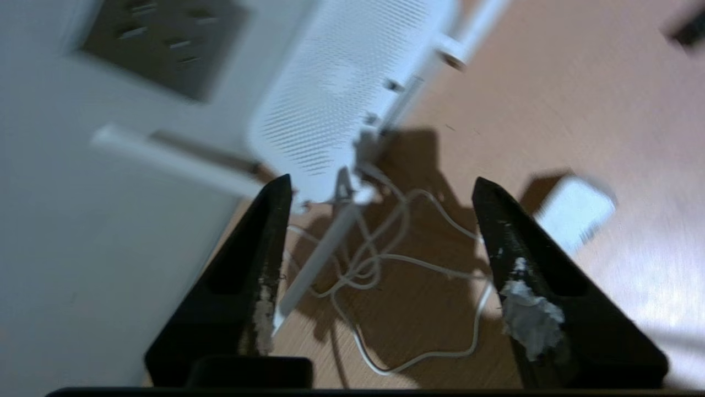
Prompt: Is the surface at (204,80) farther from the camera than the surface at (92,131)? (yes/no)
Response: Yes

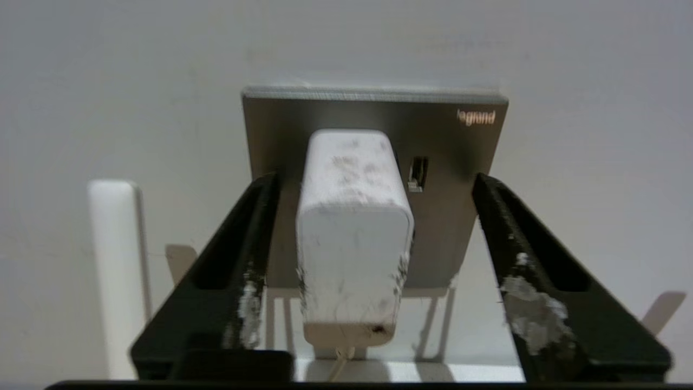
Prompt: Is the wall socket at (459,162) farther from the camera than the surface at (28,348)? (yes/no)
Response: No

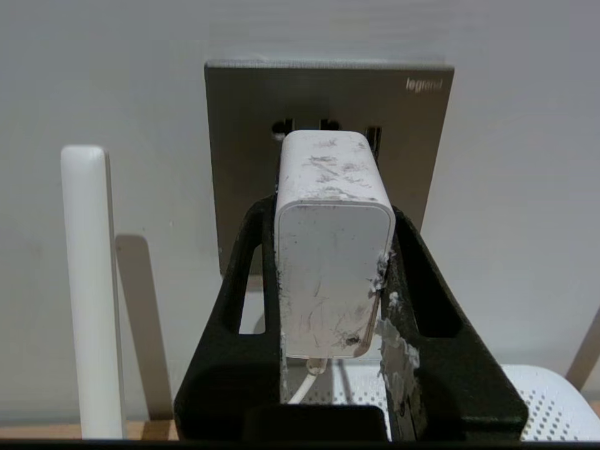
Prompt: Is the surface at (548,233) farther from the camera than the grey wall socket at (326,93)? (yes/no)
Response: Yes

